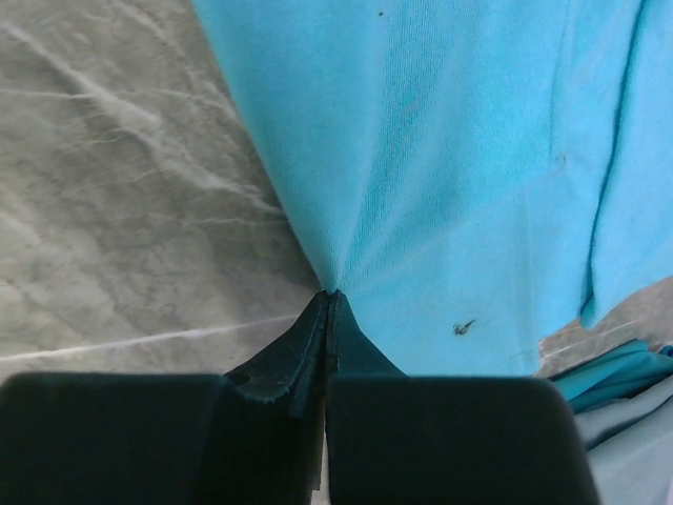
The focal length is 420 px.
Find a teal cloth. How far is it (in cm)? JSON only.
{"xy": [629, 368], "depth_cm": 30.5}
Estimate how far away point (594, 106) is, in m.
0.157
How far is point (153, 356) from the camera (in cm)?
14.3
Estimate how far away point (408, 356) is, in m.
0.200
